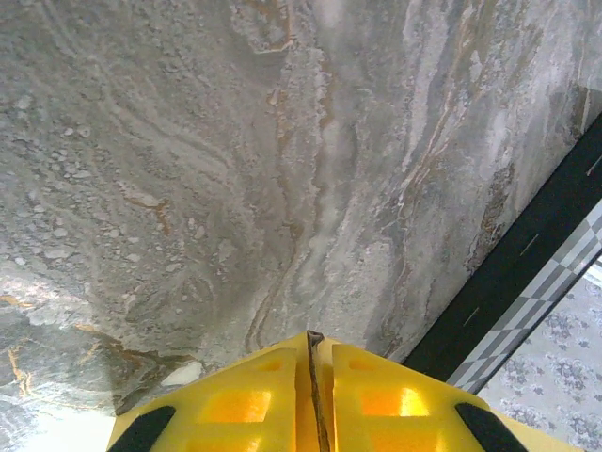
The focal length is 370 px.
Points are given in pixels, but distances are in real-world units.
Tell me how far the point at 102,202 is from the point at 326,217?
3.77 inches

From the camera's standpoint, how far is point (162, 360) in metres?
0.165

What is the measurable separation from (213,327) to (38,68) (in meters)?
0.122

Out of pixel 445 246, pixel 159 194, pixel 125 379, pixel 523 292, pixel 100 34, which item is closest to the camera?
pixel 100 34

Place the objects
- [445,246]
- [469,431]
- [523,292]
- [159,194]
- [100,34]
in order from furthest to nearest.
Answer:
1. [523,292]
2. [445,246]
3. [159,194]
4. [100,34]
5. [469,431]

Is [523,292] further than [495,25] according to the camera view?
Yes

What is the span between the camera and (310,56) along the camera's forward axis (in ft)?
0.401

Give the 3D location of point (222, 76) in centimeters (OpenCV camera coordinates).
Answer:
(-2.5, -4.5, 11.0)

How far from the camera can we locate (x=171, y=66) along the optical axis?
100 mm

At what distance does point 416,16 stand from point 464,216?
156mm

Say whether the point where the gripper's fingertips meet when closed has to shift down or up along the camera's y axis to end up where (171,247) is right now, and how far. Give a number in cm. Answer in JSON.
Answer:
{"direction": "up", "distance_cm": 2.8}

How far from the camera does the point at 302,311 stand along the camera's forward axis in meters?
0.208

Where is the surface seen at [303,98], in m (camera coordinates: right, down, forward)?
(-0.001, -0.045, 0.130)

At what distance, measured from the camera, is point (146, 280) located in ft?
0.444

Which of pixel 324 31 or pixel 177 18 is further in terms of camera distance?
pixel 324 31

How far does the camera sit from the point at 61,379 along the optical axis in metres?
0.139

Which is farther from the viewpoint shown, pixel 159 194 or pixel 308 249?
pixel 308 249

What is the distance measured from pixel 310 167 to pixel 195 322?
0.085 m

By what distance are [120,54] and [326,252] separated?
0.127 metres

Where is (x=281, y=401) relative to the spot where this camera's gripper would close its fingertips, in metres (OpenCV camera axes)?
(-0.006, -0.004, -0.028)

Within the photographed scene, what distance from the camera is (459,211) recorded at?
0.249 m

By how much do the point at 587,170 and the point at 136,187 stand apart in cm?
33.0

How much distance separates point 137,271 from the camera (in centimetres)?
13.1

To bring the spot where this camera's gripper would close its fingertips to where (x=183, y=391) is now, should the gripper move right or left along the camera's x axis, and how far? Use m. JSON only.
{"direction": "left", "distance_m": 0.024}

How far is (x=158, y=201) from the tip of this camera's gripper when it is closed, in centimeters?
7.1

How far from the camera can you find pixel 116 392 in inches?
6.27

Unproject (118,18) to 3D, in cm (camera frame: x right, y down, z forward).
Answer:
(-4.5, -5.0, 8.8)
